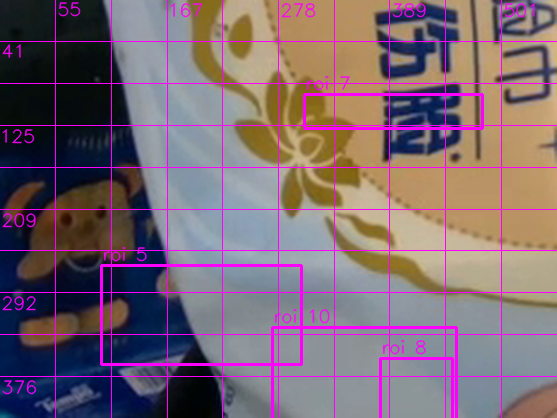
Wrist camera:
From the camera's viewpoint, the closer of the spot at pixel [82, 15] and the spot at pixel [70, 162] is the spot at pixel [70, 162].
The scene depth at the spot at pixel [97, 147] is 429 mm.
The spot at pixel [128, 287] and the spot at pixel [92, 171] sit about 76 mm from each other.
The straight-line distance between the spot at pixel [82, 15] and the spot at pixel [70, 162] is 123 mm.
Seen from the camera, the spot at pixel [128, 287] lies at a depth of 368 mm.
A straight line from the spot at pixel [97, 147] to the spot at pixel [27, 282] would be 81 mm long.
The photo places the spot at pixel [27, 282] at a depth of 383 mm.
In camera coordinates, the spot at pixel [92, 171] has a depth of 418 mm.
